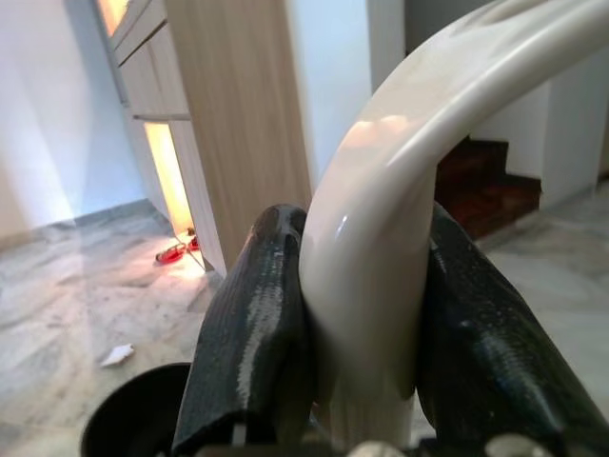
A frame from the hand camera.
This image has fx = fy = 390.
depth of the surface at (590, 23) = 72mm.
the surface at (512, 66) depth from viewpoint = 80mm.
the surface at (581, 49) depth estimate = 78mm.
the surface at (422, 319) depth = 64mm.
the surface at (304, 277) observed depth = 66mm.
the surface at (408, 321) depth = 63mm.
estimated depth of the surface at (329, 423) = 69mm.
